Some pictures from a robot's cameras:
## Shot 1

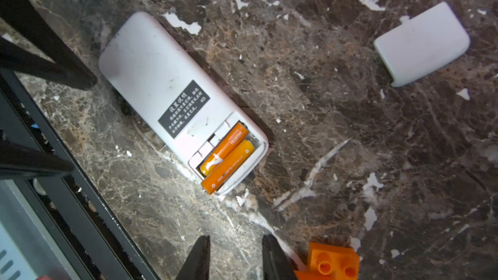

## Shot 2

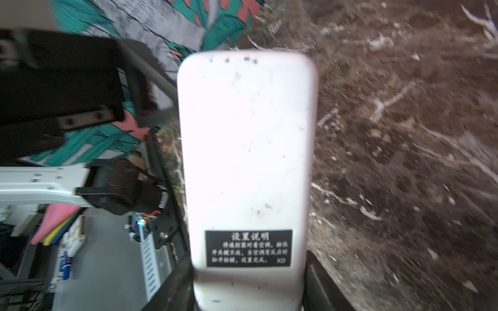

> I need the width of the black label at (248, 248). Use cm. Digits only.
1.6
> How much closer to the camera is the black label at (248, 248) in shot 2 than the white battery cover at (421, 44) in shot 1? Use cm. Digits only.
5.5
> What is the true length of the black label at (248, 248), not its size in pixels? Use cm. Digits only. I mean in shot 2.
3.6
